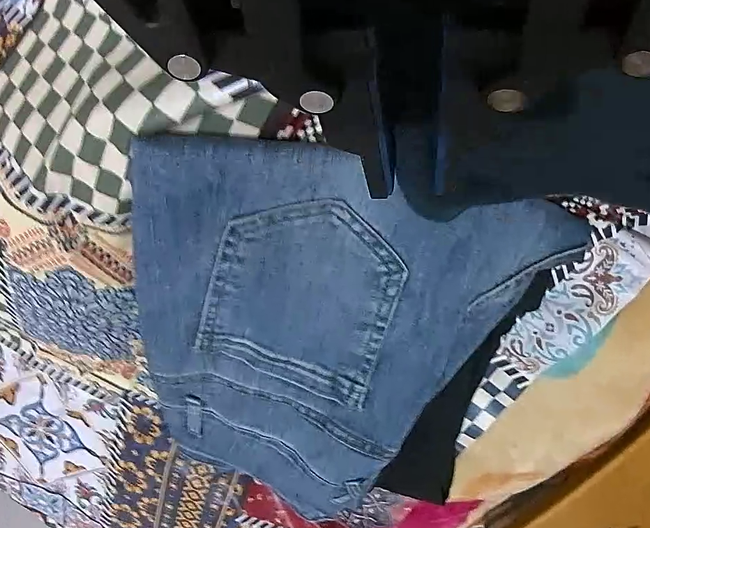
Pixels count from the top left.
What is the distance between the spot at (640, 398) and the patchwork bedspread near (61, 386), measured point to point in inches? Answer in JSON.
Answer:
{"answer_in": 21.1}
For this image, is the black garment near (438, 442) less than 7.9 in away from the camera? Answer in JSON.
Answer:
{"answer": false}
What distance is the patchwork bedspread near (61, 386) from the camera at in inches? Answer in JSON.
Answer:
{"answer_in": 14.6}
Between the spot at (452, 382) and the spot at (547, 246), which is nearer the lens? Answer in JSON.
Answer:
{"answer": "spot at (547, 246)"}
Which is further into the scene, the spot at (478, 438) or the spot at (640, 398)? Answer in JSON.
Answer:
{"answer": "spot at (478, 438)"}
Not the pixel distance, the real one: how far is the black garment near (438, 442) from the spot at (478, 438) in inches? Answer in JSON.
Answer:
{"answer_in": 1.5}
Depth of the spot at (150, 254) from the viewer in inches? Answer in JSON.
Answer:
{"answer_in": 8.7}
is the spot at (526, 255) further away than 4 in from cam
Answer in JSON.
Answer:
{"answer": true}
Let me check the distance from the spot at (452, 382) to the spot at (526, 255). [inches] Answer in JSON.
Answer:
{"answer_in": 4.8}
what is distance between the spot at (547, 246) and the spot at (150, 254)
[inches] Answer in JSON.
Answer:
{"answer_in": 8.7}
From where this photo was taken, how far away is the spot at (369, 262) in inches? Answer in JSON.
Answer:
{"answer_in": 9.5}
